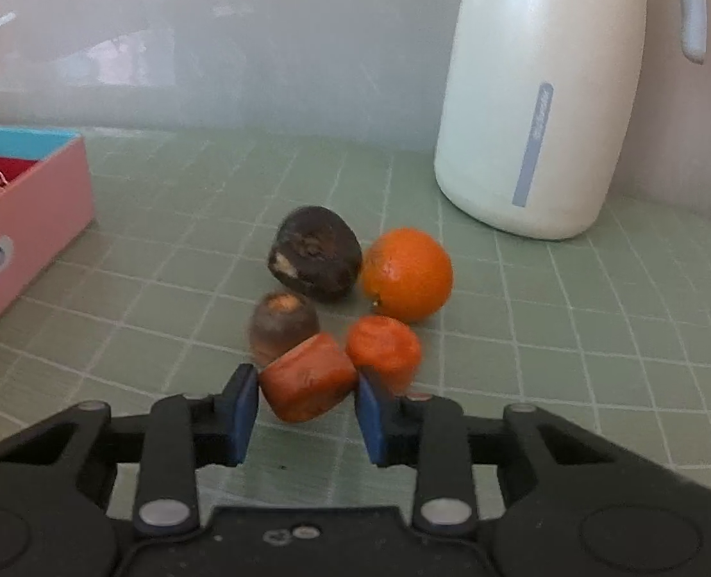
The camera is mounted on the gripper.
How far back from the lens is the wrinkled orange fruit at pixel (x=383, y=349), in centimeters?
Roughly 18.6 centimeters.
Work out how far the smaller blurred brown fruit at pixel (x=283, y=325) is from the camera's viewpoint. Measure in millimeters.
Roughly 191 millimeters.
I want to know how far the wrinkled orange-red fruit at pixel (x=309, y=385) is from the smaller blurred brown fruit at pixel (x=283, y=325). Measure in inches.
Roughly 2.6 inches.
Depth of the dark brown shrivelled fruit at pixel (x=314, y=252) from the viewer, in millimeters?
Roughly 230 millimeters.
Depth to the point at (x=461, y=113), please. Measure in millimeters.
Roughly 295 millimeters.
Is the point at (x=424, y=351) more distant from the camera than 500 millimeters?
No.
